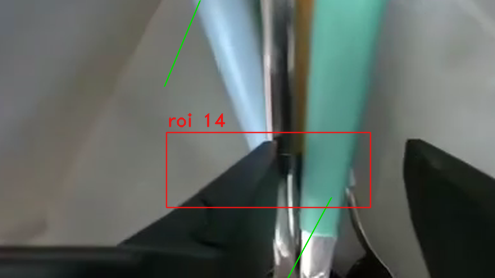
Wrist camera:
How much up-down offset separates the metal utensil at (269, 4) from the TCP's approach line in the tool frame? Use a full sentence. The up/down move of the end effector in its own frame that lines it up with the metal utensil at (269, 4) is 4.0 cm up.
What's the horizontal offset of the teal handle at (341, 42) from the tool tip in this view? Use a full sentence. Taken left-right from the claw, the teal handle at (341, 42) is located 0.3 cm left.
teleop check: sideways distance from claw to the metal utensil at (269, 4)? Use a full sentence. Measured left/right from the fingertips, the metal utensil at (269, 4) sits 1.8 cm left.
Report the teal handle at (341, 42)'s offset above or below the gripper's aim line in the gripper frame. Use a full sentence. In the gripper frame, the vertical correction needed to align with the teal handle at (341, 42) is 3.6 cm up.
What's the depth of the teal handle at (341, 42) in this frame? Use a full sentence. Seen from the camera, the teal handle at (341, 42) lies at a depth of 8.0 cm.
